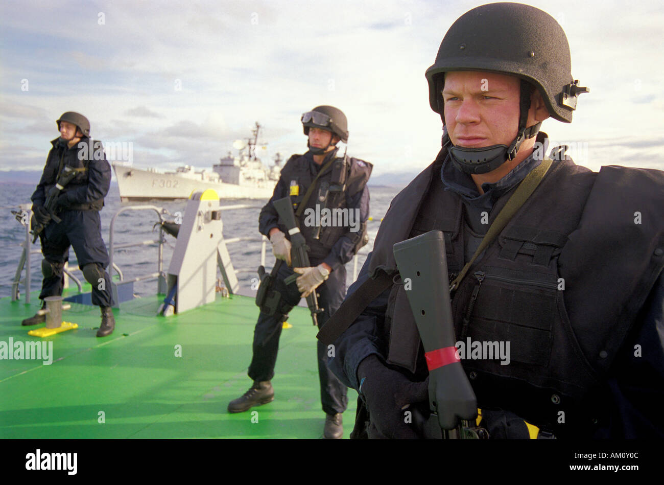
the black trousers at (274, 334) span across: 34 cm
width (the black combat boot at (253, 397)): 10 cm
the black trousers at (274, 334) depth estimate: 280 cm
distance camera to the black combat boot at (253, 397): 280 cm
